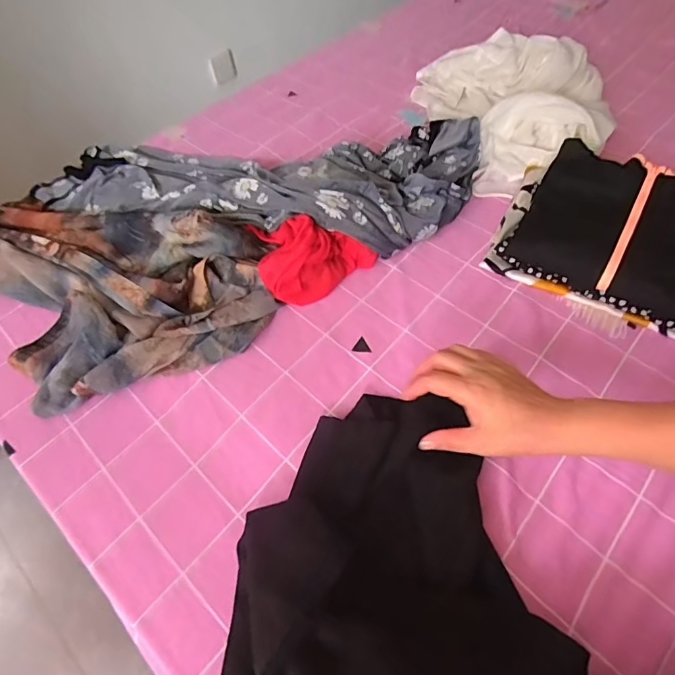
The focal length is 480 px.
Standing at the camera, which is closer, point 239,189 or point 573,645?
point 573,645

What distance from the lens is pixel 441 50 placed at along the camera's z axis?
3.689ft

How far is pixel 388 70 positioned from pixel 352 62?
0.090 m

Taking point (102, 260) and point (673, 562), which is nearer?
point (673, 562)

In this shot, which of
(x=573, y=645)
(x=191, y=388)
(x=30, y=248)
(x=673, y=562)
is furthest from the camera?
(x=30, y=248)

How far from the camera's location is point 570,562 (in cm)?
46.9

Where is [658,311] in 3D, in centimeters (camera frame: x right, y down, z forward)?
(39.6, -3.2, 58.9)

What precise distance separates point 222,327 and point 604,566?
49.9 centimetres

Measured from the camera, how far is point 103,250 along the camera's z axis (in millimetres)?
709

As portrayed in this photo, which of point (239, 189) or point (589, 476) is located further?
point (239, 189)

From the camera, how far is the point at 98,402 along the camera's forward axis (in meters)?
0.598

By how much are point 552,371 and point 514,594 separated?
0.262 metres

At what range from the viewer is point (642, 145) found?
0.844 metres

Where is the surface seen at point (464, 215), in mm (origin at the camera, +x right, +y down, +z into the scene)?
(204, -196, 766)

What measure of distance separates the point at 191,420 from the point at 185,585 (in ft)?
0.591

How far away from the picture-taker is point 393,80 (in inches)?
42.18

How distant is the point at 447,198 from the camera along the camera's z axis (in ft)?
2.388

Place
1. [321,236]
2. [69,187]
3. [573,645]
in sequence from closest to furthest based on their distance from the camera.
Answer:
[573,645] < [321,236] < [69,187]

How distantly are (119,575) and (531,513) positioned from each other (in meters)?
0.424

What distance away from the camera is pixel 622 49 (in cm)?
105.1

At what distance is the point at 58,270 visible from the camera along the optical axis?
0.702 meters

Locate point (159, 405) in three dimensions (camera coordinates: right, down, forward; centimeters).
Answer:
(-22.0, 8.4, 59.1)

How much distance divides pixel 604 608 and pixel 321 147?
32.25 inches
